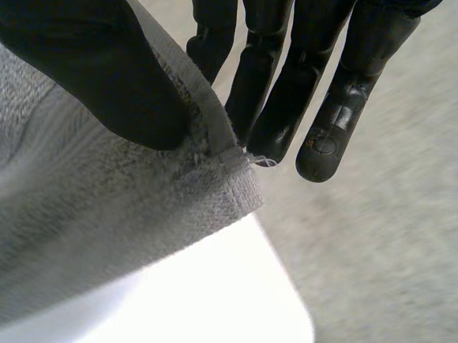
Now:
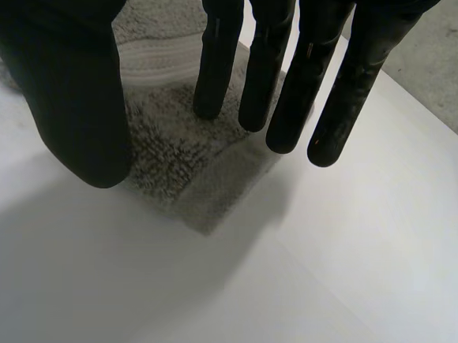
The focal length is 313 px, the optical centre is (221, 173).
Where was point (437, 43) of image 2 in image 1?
[296, 222]
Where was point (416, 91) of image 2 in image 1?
[277, 248]
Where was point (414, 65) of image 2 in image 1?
[280, 229]
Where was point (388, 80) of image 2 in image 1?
[256, 235]
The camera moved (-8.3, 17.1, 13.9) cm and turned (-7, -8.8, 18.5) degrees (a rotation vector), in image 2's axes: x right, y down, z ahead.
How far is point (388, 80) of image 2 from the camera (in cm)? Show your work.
Same point in image 1: (256, 235)
Lens distortion: small
Corrected for the turn = (256, 235) rotated by (7, 8.8, -18.5) degrees = (317, 176)
Shift in y = 176 - 80 = 96 px
Pixels from centre = 176 - 173 = 3 px
Depth = (focal length * move down - pixels from centre * move ahead) / shift = (313 * 17.1 - 3 * 13.9) / 96 = (5352.3 - 41.7) / 96 = 5310.6 / 96 = 55.3 cm
